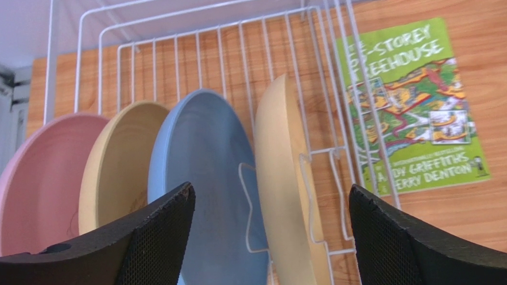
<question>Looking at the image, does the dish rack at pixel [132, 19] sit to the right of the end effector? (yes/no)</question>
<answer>No</answer>
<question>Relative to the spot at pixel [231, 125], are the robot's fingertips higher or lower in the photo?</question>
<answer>Lower</answer>
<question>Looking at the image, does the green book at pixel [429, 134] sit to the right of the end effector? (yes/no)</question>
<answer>Yes</answer>
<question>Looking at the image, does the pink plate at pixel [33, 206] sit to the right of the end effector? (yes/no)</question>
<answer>No</answer>
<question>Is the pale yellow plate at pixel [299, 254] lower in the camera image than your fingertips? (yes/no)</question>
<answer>Yes</answer>
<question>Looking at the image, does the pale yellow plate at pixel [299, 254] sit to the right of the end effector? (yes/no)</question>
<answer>Yes</answer>
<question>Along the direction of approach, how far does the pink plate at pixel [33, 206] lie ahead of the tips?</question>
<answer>2.3 cm</answer>
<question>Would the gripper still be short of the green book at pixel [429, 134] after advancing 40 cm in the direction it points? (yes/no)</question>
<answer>No</answer>
